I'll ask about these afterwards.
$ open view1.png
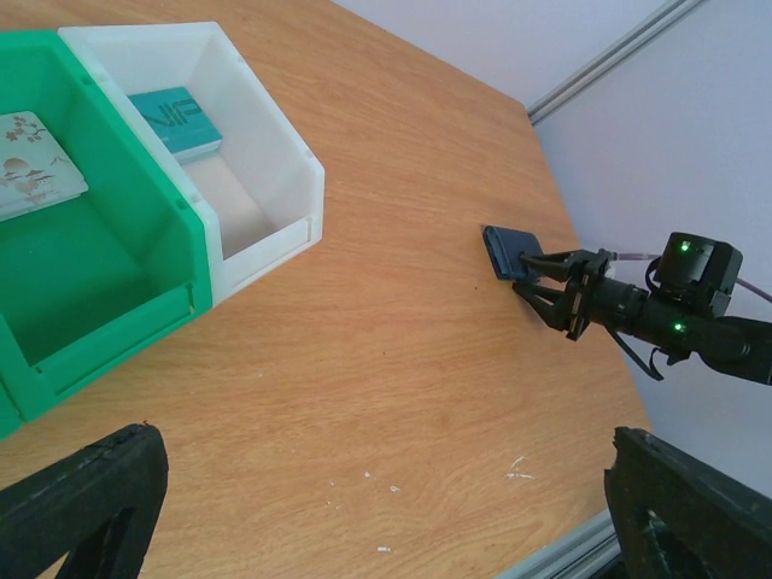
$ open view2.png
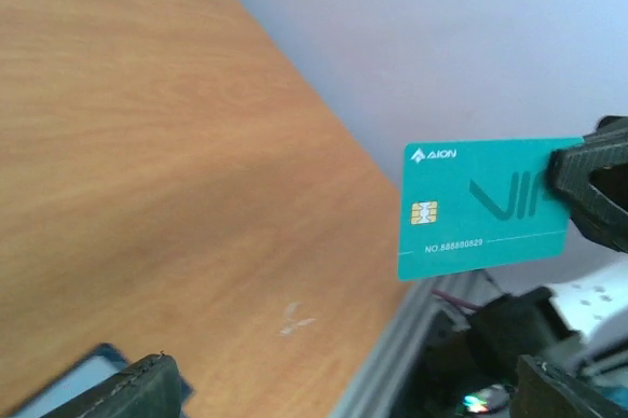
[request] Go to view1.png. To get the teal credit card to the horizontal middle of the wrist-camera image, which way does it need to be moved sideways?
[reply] Right
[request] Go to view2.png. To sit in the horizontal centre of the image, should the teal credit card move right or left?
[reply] Left
